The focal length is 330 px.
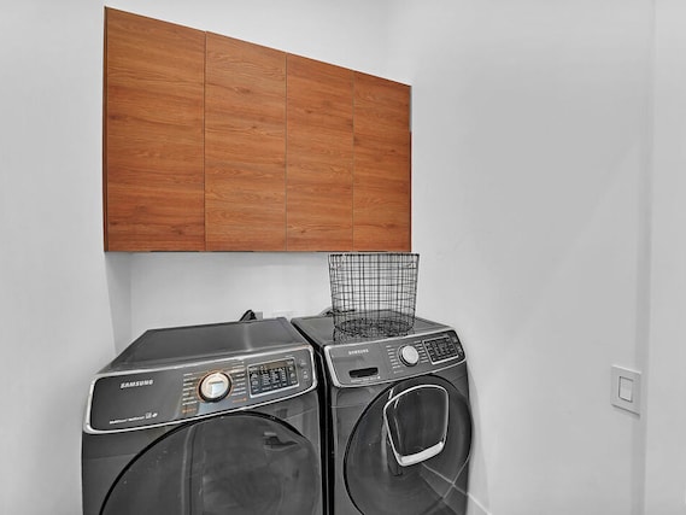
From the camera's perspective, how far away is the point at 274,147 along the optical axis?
62.2 inches

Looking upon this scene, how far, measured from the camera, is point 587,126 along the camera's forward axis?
99 centimetres

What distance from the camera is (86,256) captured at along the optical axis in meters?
1.19

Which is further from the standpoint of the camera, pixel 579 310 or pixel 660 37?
pixel 579 310

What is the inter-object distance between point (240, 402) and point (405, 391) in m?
0.61

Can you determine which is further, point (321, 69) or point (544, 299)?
point (321, 69)

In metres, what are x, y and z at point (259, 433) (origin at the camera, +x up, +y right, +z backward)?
(-0.56, -0.26, -1.05)

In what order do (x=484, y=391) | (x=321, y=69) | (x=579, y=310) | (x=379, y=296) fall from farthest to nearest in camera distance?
(x=379, y=296)
(x=321, y=69)
(x=484, y=391)
(x=579, y=310)

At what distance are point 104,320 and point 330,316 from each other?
3.27ft

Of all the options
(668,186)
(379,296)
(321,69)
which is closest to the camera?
(668,186)

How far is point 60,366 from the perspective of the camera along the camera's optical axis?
3.50 ft

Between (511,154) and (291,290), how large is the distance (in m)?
1.34

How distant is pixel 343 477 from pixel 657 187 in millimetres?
1303

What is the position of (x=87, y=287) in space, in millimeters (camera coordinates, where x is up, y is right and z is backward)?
(-104, -883, -1181)

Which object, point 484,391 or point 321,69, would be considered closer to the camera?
point 484,391

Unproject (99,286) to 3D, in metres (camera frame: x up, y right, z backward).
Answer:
(-0.11, -0.89, -1.25)

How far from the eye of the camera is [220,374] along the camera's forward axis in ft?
3.42

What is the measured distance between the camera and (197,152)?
1.44 meters

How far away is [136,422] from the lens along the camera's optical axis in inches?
36.4

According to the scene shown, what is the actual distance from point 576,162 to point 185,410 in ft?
4.69

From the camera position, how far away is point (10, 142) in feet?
3.09

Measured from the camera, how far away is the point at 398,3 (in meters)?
2.07

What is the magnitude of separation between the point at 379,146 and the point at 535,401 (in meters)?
1.43
